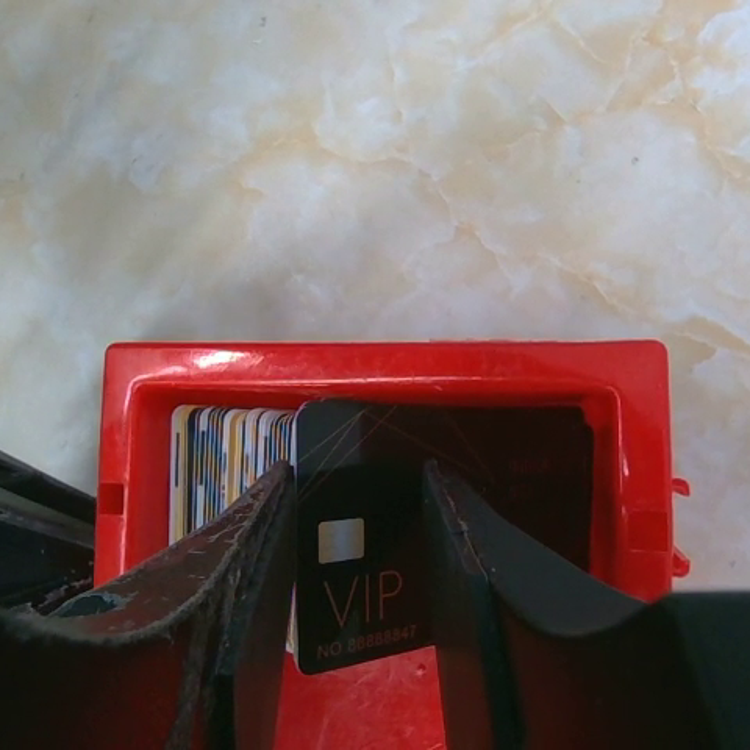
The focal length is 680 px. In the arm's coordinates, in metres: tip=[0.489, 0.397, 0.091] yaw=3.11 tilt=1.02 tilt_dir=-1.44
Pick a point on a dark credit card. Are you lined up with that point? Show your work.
Dark credit card: at (516, 449)
Going straight down, the gripper lands at: (363, 472)
Error right in the image ≈ 0.033 m
Error up in the image ≈ 0.005 m
Image right, in the arm's axes = (cos(yaw), sin(yaw)) = (cos(3.11), sin(3.11)) = (-1.000, 0.032)
Image up, in the arm's axes = (-sin(yaw), cos(yaw)) = (-0.032, -1.000)
Move = error right × image right + error up × image up = 0.033 × (-1.000, 0.032) + 0.005 × (-0.032, -1.000) = (-0.033, -0.004) m
Goal = tip + move = (0.489, 0.397) + (-0.033, -0.004) = (0.456, 0.393) m
Length of the move = √((-0.033)² + (-0.004)²) = 0.033 m
Lined up (within 0.02 m)? 0.033 ≥ 0.02, so no
